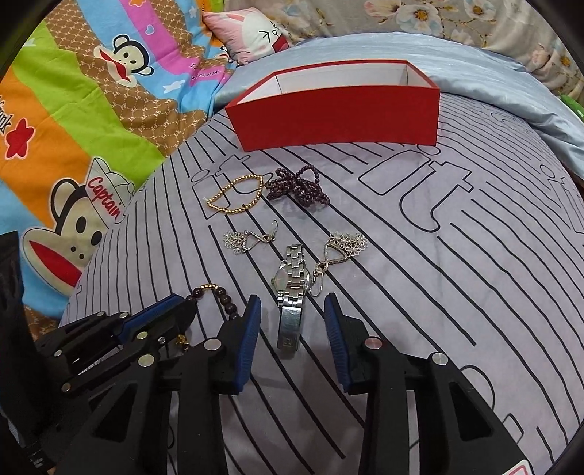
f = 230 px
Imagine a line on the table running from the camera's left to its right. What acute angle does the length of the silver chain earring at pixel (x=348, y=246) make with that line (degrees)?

about 38°

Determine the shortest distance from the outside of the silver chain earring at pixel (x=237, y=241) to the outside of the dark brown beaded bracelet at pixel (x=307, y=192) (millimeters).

about 21 mm

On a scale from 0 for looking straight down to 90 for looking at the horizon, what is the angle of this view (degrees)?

about 40°

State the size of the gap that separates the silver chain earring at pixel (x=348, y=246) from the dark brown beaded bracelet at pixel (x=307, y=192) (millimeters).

about 28 mm

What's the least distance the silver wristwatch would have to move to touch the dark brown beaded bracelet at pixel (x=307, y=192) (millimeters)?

about 41 mm

